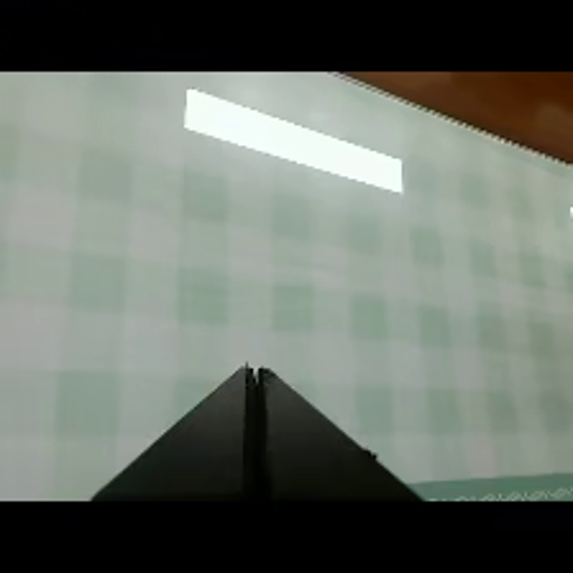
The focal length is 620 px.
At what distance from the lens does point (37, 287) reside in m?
0.38

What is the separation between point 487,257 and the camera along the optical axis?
628 mm

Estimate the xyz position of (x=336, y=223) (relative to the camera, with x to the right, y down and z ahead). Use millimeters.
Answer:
(60, -63, 530)

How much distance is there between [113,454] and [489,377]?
36.4cm

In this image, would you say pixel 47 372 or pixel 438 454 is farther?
pixel 438 454

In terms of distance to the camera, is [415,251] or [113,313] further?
[415,251]

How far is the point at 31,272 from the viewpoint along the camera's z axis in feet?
1.26

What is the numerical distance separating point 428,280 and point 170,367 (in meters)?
0.27

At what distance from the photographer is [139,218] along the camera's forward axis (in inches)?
17.08

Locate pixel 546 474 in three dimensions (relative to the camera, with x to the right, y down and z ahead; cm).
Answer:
(26.5, 16.9, 58.3)

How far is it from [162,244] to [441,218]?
0.986 ft

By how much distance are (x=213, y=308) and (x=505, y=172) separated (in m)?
0.41

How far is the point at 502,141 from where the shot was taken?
0.70m

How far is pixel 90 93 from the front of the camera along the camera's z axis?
1.443 feet

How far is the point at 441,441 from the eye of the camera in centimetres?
52.6

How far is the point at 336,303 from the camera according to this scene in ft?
1.66

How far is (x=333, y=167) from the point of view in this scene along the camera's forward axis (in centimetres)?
54.7

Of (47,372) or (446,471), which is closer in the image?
(47,372)

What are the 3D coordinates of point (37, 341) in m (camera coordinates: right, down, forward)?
(-0.141, 0.028, 0.376)

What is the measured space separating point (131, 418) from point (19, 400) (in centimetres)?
6.9
